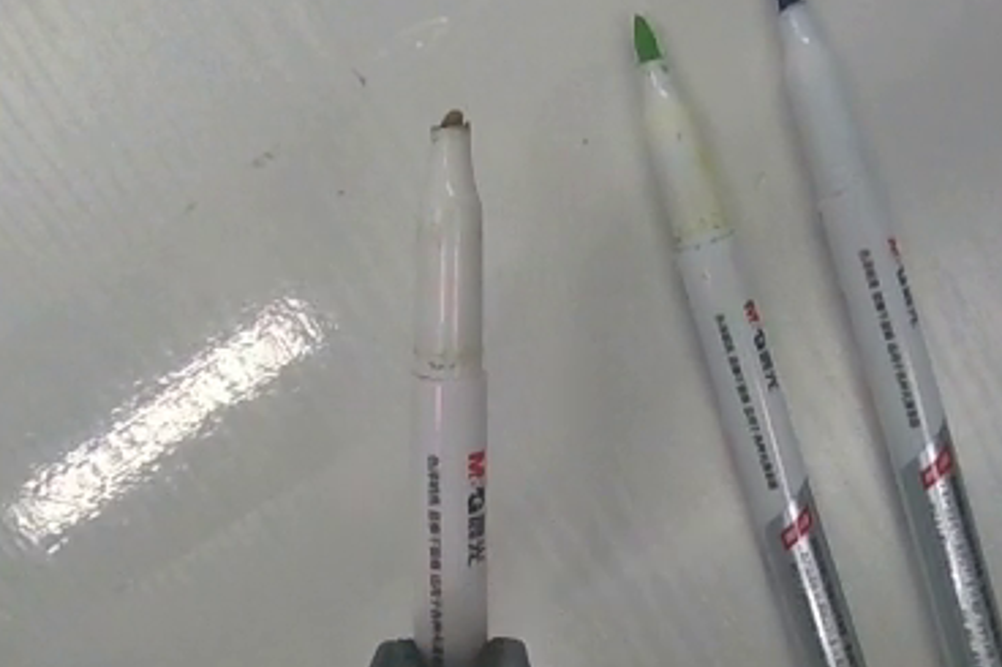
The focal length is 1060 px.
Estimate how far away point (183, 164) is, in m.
0.17
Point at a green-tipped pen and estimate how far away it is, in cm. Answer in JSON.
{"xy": [750, 420], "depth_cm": 17.5}
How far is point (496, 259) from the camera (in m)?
0.17
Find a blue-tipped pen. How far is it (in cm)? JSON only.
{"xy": [891, 366], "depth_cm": 17.2}
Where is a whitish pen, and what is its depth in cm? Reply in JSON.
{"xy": [450, 341], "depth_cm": 12.8}
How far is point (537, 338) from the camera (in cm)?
17.8
